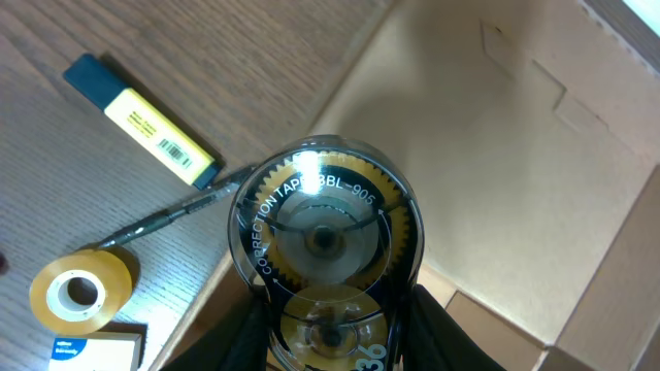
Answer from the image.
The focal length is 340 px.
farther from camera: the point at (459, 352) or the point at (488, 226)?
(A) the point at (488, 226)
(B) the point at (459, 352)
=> A
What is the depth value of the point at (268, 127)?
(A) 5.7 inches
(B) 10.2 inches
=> B
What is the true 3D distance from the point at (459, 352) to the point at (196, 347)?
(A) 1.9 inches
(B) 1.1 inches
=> A
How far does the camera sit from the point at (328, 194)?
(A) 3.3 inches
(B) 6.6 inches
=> A
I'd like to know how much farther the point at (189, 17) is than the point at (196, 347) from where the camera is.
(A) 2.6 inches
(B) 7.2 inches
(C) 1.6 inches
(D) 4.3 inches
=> B
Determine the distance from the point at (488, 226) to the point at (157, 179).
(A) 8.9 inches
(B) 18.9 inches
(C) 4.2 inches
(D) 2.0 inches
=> A
